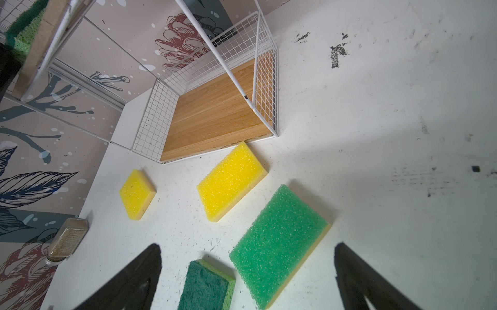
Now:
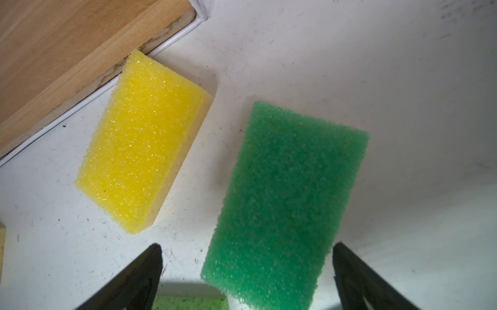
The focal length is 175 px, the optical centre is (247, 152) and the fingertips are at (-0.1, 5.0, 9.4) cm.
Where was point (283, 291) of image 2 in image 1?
[262, 282]
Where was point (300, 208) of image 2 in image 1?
[284, 243]
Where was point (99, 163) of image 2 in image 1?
[209, 182]
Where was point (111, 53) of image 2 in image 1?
[233, 137]
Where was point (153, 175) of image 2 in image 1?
[228, 197]
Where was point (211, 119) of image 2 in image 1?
[263, 183]
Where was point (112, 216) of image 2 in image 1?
[204, 208]
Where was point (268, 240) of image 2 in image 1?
[264, 252]
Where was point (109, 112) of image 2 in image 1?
[222, 162]
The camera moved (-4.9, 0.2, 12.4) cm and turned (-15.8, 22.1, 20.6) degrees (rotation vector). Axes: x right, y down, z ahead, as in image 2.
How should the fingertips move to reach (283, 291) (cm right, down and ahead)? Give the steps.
In image 1: (262, 282)
Lens distortion: small
Without the rotation = (262, 282) rotated by (15.8, -22.1, -20.6) degrees = (228, 219)
Disparity in y = 219 - 291 = -72 px
Pixels from centre = 219 - 152 = 67 px
Depth = (focal length * move down - pixels from centre * move ahead) / disparity = (175 * 0.2 - 67 * 12.4) / (-72) = (35 - 830.8) / (-72) = -795.8 / (-72) = 11.1 cm
Right of the camera: about 2.2 cm
Down from the camera: about 8.3 cm
From the fingertips = (right, down, depth) - fingertips = (2.2, 8.3, 11.1) - (-0.1, 5.0, 9.4) = (2.3, 3.3, 1.7) cm
Between the fingers? no
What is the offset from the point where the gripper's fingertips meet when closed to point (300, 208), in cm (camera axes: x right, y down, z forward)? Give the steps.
In image 1: (284, 243)
Lens distortion: small
Without the rotation = (284, 243) rotated by (15.8, -22.1, -20.6) degrees = (235, 182)
Disparity in x = 235 - 300 = -65 px
Pixels from centre = 235 - 247 = -12 px
Depth = (focal length * move right - pixels from centre * move ahead) / disparity = (175 * (-4.9) - (-12) * 12.4) / (-65) = (-857.5 - (-148.8)) / (-65) = -708.7 / (-65) = 10.9 cm
Right of the camera: about 3.3 cm
Down from the camera: about 3.3 cm
From the fingertips = (right, down, depth) - fingertips = (3.3, 3.3, 10.9) - (-0.1, 5.0, 9.4) = (3.4, -1.7, 1.5) cm
Between the fingers? no
